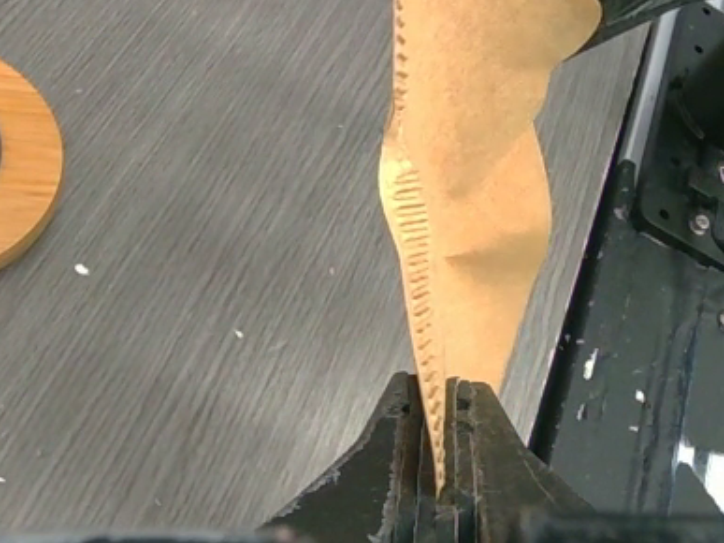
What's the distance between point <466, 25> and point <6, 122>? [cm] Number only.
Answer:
23.6
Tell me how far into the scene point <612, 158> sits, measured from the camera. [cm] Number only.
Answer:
43.7
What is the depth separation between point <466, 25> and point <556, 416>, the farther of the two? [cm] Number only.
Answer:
23.2
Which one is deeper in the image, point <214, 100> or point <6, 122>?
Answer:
point <214, 100>
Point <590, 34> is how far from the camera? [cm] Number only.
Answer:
13.2
